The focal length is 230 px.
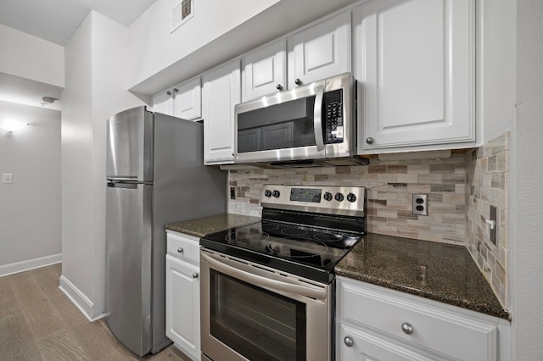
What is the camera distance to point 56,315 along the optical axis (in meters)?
2.11

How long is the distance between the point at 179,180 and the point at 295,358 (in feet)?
4.48

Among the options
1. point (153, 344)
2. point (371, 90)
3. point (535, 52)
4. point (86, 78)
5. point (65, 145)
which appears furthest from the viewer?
point (65, 145)

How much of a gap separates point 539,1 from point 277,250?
114 centimetres

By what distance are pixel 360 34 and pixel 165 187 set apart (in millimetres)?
1537

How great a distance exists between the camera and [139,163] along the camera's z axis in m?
1.59

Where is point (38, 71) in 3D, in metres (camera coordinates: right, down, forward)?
(-2.39, -1.12, 2.36)

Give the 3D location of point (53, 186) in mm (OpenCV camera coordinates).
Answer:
(-3204, 94, 3396)

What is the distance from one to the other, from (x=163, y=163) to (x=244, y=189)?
710mm

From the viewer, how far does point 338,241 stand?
1.27m

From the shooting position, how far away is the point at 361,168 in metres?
1.45

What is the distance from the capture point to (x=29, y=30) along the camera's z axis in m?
2.25

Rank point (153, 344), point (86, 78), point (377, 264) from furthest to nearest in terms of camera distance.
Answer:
point (86, 78)
point (153, 344)
point (377, 264)

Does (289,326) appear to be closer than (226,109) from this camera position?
Yes

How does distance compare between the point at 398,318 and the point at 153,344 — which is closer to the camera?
the point at 398,318

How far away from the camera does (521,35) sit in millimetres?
578

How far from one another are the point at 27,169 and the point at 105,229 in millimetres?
2279

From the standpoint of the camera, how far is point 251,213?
2.03 metres

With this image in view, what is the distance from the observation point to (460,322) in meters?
0.70

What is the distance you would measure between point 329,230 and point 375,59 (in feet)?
3.23

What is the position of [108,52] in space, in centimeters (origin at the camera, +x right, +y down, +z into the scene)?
(-153, -120, 217)

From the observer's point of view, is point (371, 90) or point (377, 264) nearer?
point (377, 264)

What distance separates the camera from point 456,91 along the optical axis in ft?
3.06
